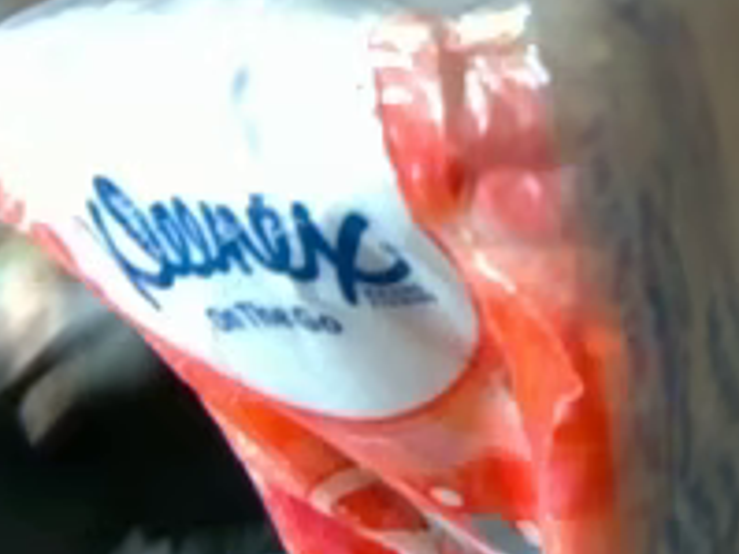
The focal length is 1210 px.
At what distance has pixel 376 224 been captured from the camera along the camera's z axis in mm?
74

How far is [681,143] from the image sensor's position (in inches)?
2.70

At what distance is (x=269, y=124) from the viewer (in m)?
0.07

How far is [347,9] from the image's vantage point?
0.232 feet

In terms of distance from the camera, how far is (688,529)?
2.81 inches

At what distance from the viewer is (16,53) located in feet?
0.29

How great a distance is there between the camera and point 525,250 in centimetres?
6.5

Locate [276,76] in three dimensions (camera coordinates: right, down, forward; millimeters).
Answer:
(-5, -12, 74)

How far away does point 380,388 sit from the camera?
0.08 m

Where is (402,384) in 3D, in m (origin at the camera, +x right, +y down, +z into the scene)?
(0.003, 0.007, 0.083)

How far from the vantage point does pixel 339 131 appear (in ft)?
0.23

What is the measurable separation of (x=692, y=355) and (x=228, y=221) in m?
0.03

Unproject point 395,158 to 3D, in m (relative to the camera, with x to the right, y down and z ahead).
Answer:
(0.002, -0.007, 0.069)

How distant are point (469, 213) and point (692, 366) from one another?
0.02 m
